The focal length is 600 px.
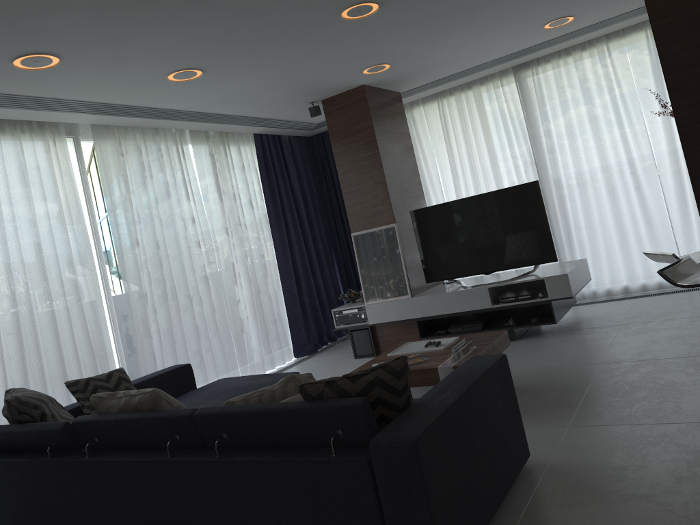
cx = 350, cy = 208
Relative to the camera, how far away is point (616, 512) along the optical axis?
2.13 m

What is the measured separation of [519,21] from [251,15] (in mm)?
2366

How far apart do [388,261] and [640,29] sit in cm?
330

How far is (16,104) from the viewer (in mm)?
4121

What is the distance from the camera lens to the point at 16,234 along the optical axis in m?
4.37

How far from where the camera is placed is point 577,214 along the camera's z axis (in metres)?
6.23

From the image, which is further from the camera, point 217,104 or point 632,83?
point 632,83

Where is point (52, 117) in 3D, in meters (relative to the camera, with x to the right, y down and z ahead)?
(-2.26, -0.69, 4.58)

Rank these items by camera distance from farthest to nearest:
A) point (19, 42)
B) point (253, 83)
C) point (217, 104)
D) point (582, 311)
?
point (582, 311) → point (217, 104) → point (253, 83) → point (19, 42)

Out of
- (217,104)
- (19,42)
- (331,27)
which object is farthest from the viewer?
(217,104)

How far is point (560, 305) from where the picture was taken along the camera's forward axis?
5107mm

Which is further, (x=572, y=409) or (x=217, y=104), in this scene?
(x=217, y=104)

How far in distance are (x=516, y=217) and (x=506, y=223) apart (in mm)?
108

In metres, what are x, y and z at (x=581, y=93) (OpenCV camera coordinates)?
(2.36, -1.17, 6.15)

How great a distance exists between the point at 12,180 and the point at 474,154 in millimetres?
4546

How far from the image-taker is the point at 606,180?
6029mm

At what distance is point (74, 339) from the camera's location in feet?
14.9

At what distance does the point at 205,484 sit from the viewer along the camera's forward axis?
7.67ft

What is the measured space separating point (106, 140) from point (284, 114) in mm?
1787

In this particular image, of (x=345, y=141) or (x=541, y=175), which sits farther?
(x=541, y=175)

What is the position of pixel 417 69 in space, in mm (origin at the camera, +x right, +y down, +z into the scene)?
(625, -1291, 5600)

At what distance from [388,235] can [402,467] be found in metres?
3.83

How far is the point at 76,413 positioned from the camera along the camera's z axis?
3.78m
